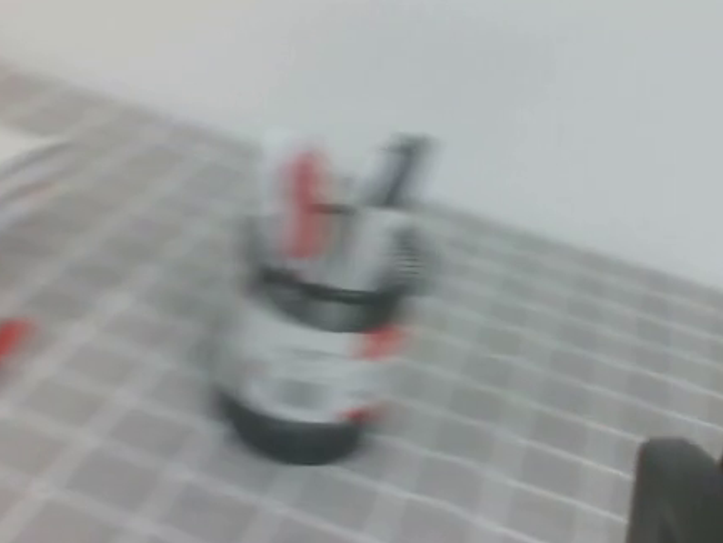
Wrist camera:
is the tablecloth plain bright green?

no, it's a grey check pattern with pale lines.

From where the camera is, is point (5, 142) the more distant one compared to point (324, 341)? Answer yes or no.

Yes.

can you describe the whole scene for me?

a blurry round container with a white and red label and a dark base stands on a grey checked surface, with several pen-like items sticking out of it. behind it is a plain pale wall. bits of white and red objects show at the left edge, and a dark shape pokes in at the lower right.

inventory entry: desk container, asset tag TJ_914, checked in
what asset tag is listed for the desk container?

the asset tag is TJ_914.

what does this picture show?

a blurry shot of a container holding pen-like items on a grey checked surface against a pale wall.

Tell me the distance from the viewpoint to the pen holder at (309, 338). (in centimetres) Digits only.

45.2

